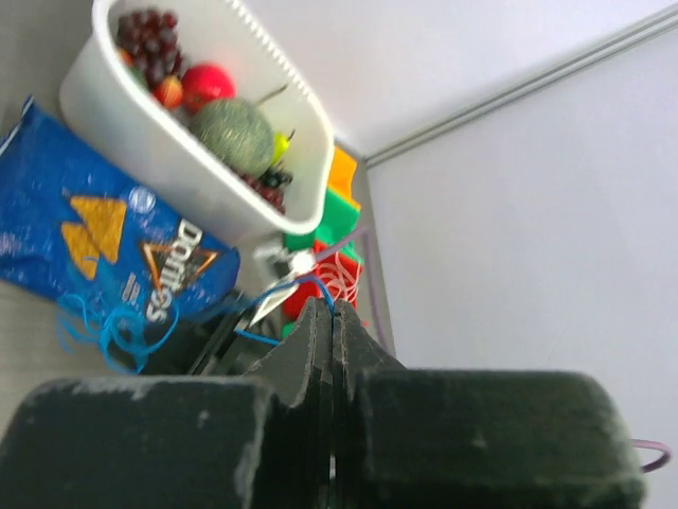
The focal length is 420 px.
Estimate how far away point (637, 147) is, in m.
0.805
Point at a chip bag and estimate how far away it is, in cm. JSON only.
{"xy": [78, 223], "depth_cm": 42.3}
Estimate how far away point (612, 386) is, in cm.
74.7
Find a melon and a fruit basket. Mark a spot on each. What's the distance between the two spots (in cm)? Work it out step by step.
Melon: at (229, 126), depth ≈ 53.8 cm
Fruit basket: at (107, 108), depth ≈ 41.4 cm
Offset across the image ≈ 9.3 cm
Depth offset = 53.8 - 41.4 = 12.4 cm
Straight-line distance = √(offset across the image² + depth offset²) = √(9.3² + 12.4²) = 15.5 cm
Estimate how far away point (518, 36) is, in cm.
82.6
